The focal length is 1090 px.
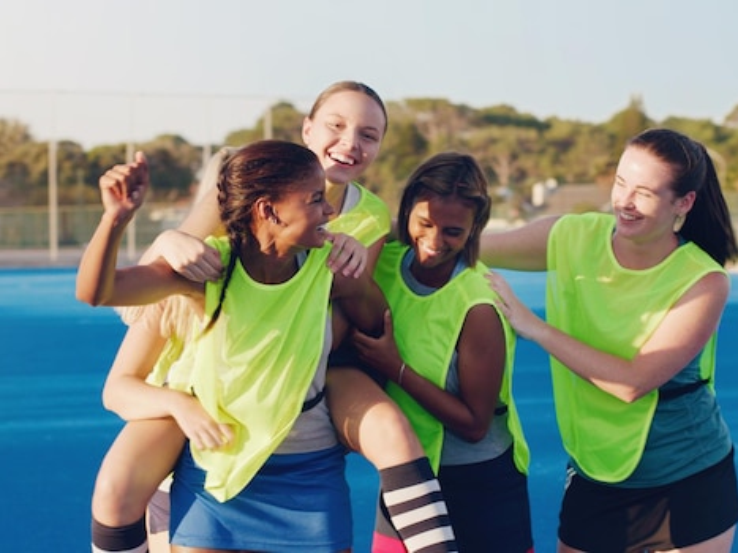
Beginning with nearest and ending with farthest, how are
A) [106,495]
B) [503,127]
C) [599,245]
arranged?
[106,495] → [599,245] → [503,127]

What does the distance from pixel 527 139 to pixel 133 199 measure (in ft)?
193

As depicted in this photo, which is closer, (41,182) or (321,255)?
(321,255)

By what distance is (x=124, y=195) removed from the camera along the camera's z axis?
2253mm

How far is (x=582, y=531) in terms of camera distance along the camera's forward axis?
297cm

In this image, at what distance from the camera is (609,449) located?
290 centimetres

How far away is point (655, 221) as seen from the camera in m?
2.77

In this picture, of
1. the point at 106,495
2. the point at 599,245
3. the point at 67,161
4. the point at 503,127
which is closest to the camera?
the point at 106,495

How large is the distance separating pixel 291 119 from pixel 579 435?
38.1m

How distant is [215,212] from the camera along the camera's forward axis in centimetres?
272

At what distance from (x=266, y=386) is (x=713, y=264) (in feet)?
4.06

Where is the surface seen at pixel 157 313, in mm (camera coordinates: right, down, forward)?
(-513, 90, 2614)

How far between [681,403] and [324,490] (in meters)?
1.01

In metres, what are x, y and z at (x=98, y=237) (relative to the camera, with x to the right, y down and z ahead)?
(-0.57, -0.08, 2.28)

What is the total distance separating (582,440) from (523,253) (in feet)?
1.92

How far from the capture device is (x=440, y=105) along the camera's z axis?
6551 cm

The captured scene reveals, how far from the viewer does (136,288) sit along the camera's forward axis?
2.32 metres

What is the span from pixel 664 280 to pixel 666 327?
0.13 m

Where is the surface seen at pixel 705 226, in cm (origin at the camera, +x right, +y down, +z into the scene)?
(90, -13, 294)

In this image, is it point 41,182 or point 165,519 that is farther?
point 41,182

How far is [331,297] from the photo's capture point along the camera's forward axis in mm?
2649

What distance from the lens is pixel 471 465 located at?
9.08 ft

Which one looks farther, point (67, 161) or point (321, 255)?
point (67, 161)
